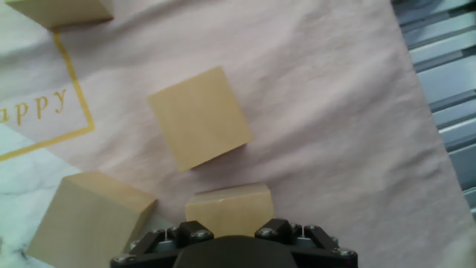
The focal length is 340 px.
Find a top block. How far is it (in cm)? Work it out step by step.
Position in the image: (195, 106)
Edges: (183, 81), (217, 156)
Apparent size = sqrt((217 - 183)^2 + (156 - 81)^2) = 82 px
Physical size: about 5.9 cm
Distance from the camera = focal length * physical size / apparent size = 340 * 5.9 / 82 = 24.5 cm
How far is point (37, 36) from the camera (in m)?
0.293
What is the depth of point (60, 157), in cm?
29.1
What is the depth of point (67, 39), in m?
0.294
